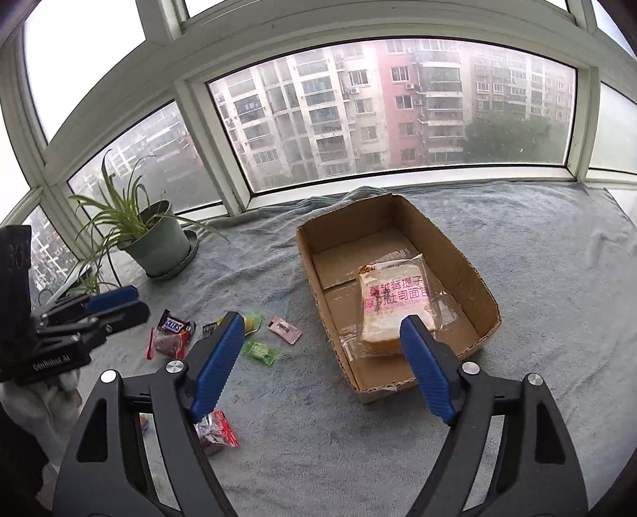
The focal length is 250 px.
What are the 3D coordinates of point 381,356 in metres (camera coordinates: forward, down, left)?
(0.253, 0.108, -0.069)

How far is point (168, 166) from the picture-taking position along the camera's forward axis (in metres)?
0.488

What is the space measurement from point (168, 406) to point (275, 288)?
31.2 centimetres

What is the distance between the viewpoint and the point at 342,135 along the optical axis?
433 mm

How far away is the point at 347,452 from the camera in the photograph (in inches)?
7.49

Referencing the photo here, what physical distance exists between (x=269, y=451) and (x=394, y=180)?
490mm

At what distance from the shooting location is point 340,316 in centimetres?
30.3

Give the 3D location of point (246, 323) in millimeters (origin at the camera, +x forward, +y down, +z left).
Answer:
(317, 87, 95)

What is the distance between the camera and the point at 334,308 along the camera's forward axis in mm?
313

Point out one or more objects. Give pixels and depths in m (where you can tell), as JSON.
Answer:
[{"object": "cardboard box", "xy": [477, 287], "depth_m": 0.229}, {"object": "red-edged clear packet", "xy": [167, 344]}, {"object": "grey towel", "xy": [542, 247]}]

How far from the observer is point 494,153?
0.406 m

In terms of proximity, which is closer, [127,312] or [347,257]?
[127,312]

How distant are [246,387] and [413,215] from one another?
31.6 centimetres

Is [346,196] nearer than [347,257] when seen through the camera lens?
No

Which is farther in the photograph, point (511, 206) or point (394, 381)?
point (511, 206)

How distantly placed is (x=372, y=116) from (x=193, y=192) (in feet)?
1.449

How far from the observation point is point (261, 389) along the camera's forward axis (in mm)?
259

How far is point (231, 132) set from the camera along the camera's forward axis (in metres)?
0.434
